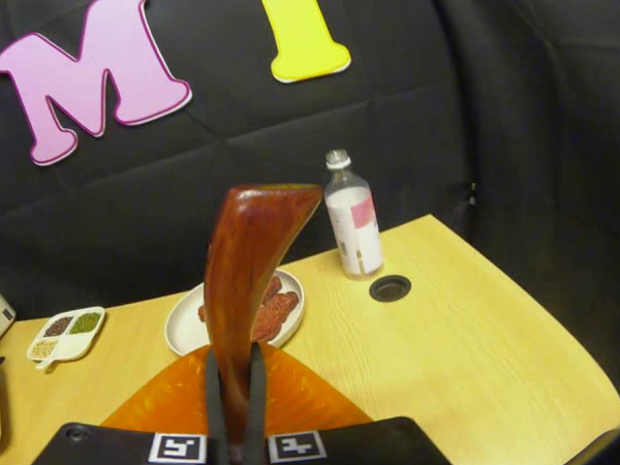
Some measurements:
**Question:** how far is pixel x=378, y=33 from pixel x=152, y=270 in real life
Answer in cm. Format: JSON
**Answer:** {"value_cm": 74.9}

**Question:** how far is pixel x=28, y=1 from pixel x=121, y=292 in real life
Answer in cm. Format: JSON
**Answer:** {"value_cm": 77.9}

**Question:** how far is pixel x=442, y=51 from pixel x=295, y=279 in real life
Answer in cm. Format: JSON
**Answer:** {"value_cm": 65.3}

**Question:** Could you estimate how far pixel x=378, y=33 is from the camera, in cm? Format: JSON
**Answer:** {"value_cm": 56.6}

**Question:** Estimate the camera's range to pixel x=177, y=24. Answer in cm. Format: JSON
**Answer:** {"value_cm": 45.4}

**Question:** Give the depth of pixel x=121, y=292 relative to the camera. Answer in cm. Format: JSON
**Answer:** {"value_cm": 64.8}

